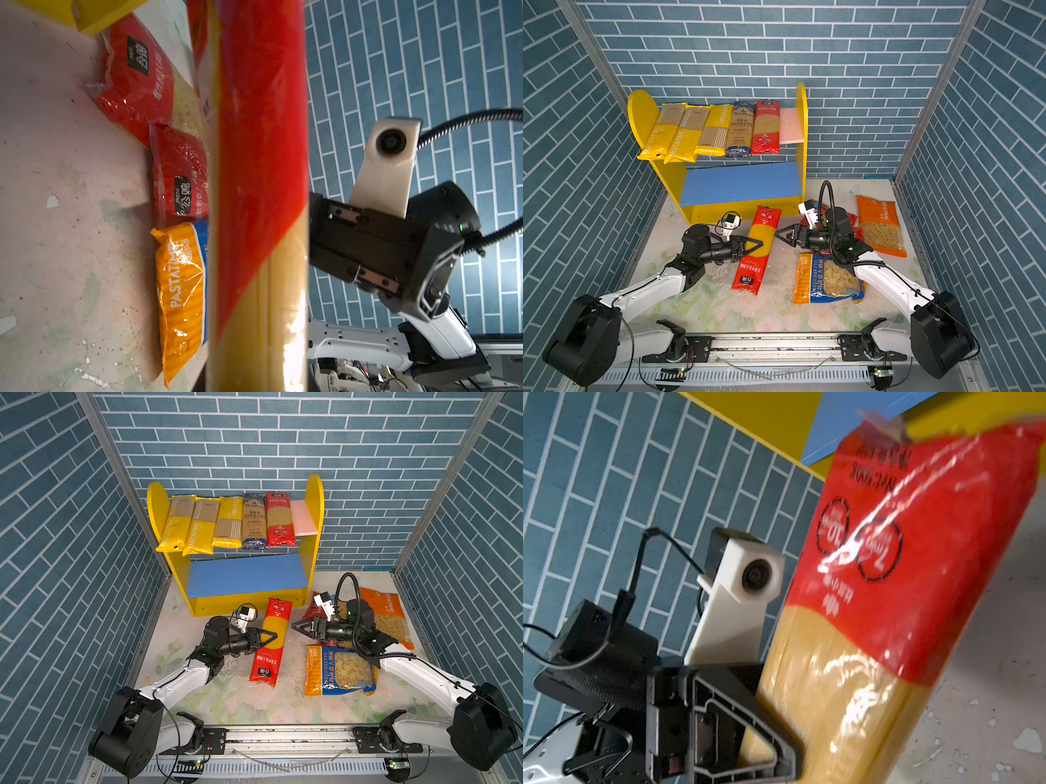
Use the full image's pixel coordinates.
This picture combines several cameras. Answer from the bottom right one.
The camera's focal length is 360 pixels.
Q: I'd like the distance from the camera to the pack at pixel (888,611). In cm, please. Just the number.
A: 11.5
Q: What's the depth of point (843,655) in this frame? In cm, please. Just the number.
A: 13.0
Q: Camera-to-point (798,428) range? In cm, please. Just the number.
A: 49.2
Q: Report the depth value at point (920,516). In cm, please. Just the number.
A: 11.0
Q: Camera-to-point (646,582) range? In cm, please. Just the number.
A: 66.2
